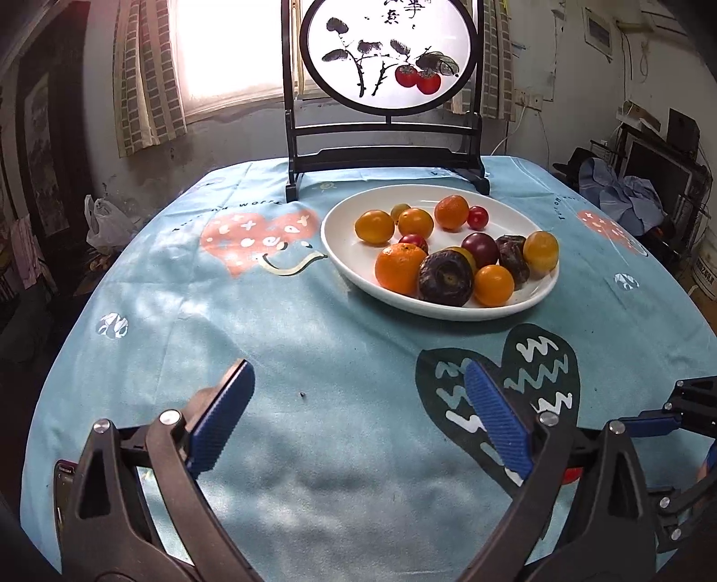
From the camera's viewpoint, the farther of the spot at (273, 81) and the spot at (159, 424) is the spot at (273, 81).
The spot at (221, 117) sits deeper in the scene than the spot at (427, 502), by 29 inches.
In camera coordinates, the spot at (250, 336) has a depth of 8 inches.
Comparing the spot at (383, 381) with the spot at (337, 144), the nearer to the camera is the spot at (383, 381).
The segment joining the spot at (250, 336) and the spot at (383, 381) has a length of 4 inches.
